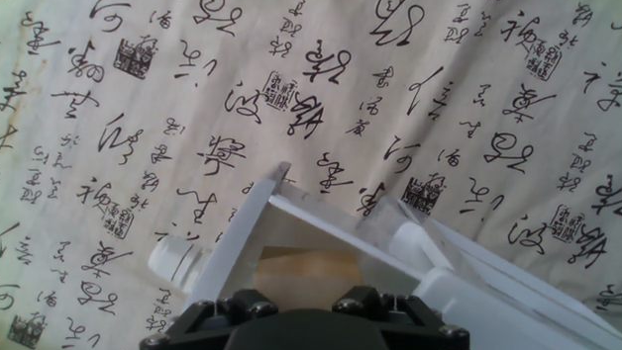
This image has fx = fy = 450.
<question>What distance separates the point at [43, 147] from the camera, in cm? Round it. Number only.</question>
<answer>43</answer>
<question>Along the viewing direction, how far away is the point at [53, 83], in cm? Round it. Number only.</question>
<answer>43</answer>
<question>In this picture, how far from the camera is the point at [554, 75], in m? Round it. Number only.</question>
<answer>0.41</answer>
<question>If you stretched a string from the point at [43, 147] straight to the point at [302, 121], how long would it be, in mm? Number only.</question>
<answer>252</answer>
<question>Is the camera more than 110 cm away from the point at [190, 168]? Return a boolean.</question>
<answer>False</answer>
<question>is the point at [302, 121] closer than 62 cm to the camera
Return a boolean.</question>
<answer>True</answer>
